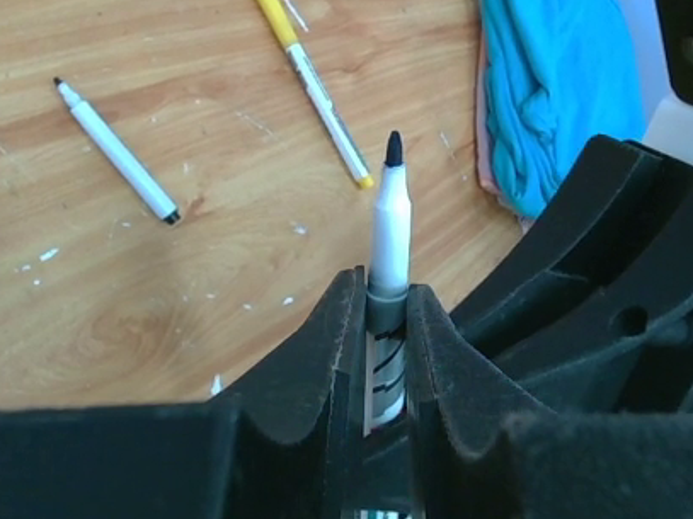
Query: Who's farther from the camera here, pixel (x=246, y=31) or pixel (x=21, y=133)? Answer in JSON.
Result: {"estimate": "pixel (x=246, y=31)"}
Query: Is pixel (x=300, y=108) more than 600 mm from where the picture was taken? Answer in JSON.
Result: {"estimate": false}
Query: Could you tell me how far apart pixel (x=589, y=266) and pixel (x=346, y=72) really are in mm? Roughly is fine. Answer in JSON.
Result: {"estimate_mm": 295}
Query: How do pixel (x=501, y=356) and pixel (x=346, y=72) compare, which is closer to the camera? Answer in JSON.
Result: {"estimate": "pixel (x=501, y=356)"}
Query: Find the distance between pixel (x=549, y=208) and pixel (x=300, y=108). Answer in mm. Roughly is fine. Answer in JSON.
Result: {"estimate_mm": 248}
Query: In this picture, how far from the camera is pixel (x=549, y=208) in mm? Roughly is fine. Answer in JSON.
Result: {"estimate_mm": 190}
